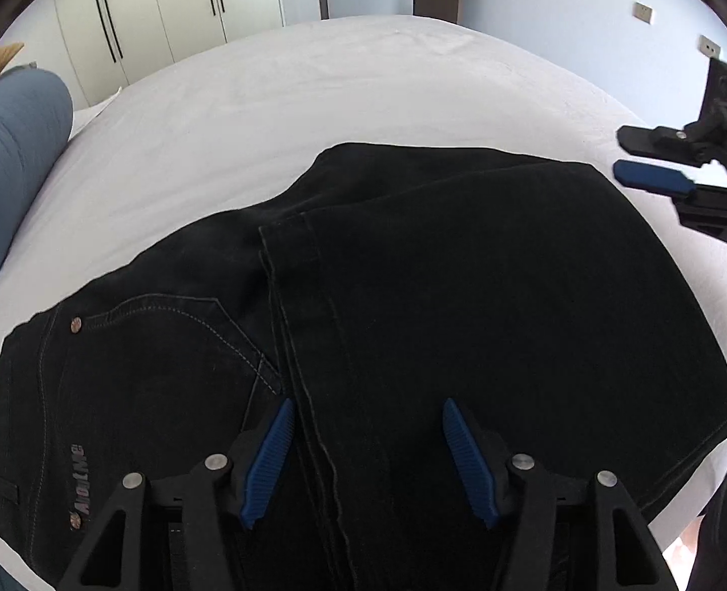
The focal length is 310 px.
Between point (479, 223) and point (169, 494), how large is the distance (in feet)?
0.580

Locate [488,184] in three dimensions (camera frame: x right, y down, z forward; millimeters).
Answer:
(75, -68, 169)

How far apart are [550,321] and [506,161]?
0.418 ft

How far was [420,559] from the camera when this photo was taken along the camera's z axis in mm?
85

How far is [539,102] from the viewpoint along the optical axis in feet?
1.017

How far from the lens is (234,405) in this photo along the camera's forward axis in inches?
5.04

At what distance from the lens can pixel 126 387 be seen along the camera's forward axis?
0.431ft

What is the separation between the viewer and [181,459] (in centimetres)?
11.3

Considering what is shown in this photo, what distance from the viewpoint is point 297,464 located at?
0.110m

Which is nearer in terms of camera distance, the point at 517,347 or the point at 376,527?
the point at 376,527

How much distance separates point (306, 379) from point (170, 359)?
0.082m

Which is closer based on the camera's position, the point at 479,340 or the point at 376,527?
the point at 376,527

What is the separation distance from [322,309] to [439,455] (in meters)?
0.079

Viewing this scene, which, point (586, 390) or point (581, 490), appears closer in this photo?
point (581, 490)

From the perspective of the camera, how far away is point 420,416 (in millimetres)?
115

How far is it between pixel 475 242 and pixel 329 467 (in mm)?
126

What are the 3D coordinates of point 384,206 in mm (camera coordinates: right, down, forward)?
(11, -48, 161)

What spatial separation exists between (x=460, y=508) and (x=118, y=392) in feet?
0.606

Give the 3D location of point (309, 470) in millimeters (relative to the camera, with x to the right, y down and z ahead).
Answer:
(-22, 69, 108)

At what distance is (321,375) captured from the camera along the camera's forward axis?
0.401 ft

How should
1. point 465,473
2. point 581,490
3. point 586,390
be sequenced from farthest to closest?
point 586,390 → point 465,473 → point 581,490

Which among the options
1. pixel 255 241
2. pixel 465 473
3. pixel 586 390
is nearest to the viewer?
pixel 465 473

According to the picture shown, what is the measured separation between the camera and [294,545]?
9.4 cm
